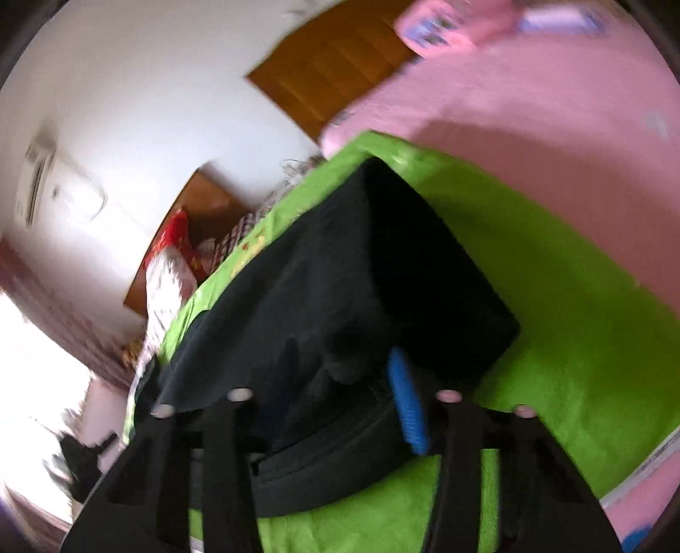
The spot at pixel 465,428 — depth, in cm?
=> roughly 6.0 centimetres
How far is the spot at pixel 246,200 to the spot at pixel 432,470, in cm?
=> roughly 177.6 centimetres
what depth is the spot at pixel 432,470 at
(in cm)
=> roughly 11.1 centimetres
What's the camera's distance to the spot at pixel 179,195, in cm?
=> roughly 144.1 centimetres
